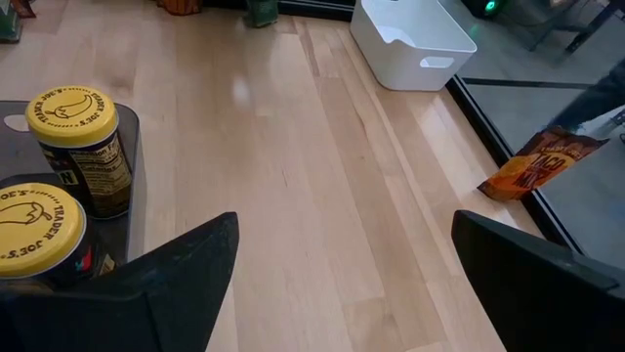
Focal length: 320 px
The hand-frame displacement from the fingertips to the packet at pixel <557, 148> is 25.7 cm to the right, 3.8 cm down and 23.5 cm forward.
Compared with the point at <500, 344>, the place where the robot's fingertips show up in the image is higher.
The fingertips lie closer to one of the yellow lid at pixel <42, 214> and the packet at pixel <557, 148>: the yellow lid.
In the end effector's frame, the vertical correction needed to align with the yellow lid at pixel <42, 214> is 2.1 cm down.
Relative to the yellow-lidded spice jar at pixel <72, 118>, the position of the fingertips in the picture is lower.
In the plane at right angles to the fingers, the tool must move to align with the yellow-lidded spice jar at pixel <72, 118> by 16.2 cm to the left and 1.9 cm up.
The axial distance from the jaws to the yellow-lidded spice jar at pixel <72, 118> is 10.2 cm.
